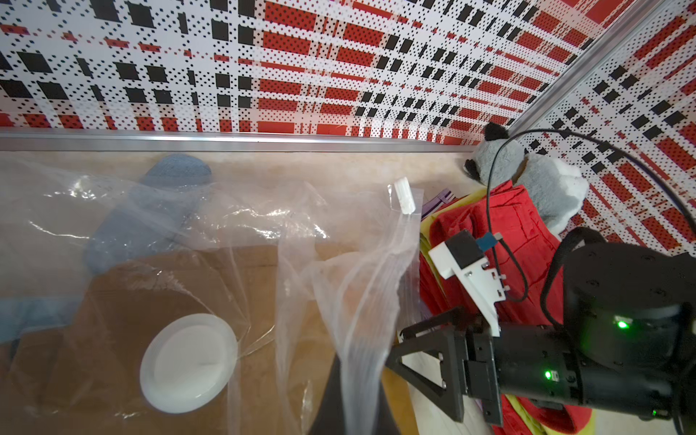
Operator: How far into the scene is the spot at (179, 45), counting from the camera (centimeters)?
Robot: 31.3
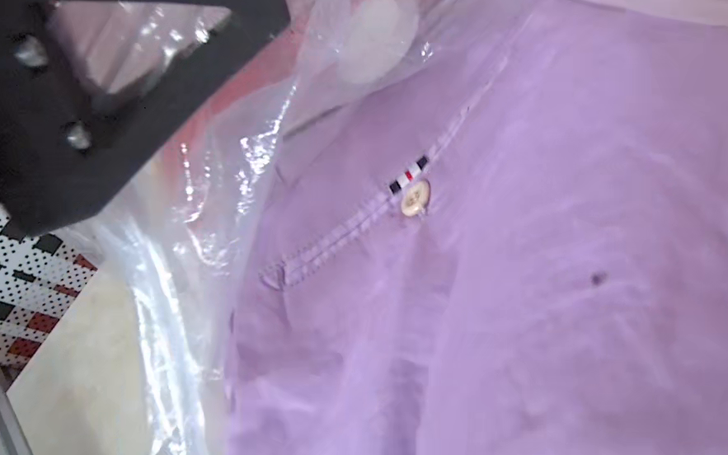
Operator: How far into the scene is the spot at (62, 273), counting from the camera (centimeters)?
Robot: 66.5
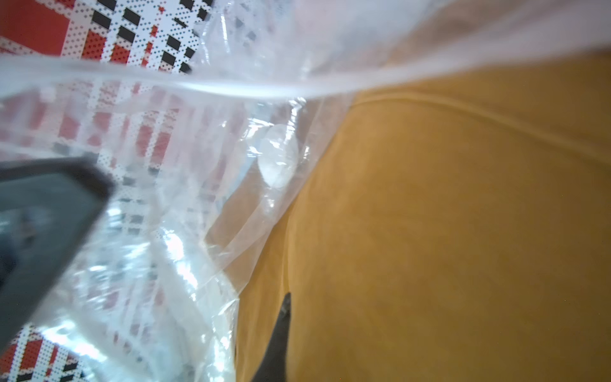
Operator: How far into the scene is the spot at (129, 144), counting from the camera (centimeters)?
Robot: 43.9
